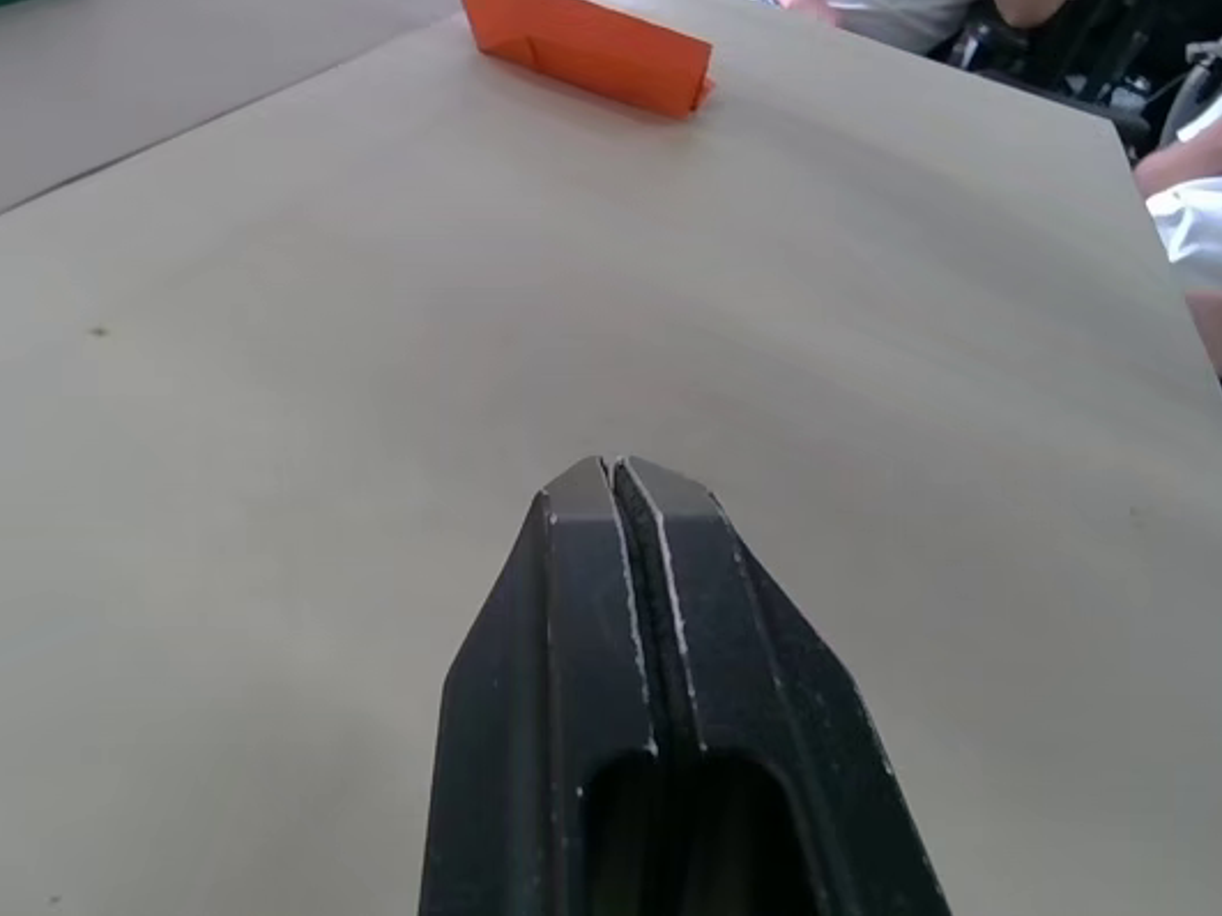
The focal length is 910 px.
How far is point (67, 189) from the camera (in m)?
0.253
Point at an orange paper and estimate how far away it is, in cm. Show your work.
Pixel: (670, 74)
Endpoints: (463, 2), (708, 87)
Apparent span = sqrt((708 - 463)^2 + (87 - 2)^2) = 259 px
Physical span: about 11.2 cm
Depth = focal length * physical span / apparent span = 910 * 11.2 / 259 = 39.4 cm
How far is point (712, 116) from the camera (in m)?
0.416
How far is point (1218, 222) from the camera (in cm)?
94.6
